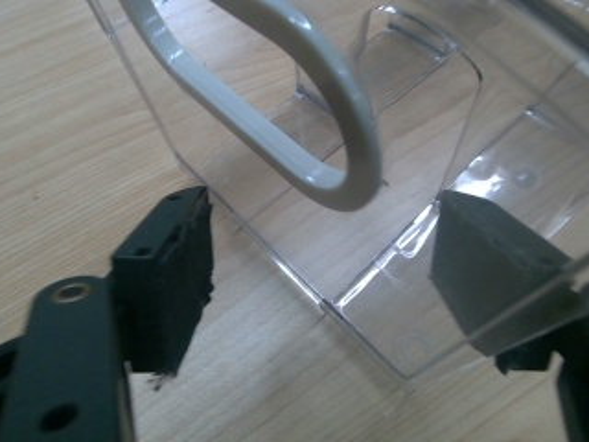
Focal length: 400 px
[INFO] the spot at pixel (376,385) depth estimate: 153 mm.
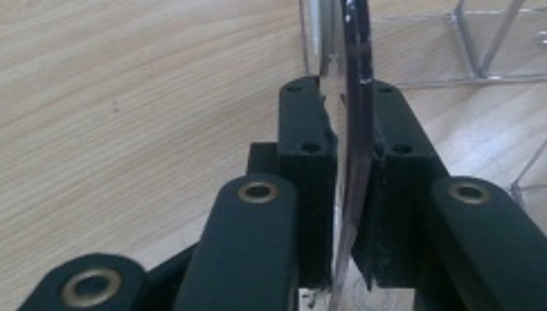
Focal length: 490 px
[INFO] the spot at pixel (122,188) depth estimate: 210 mm.
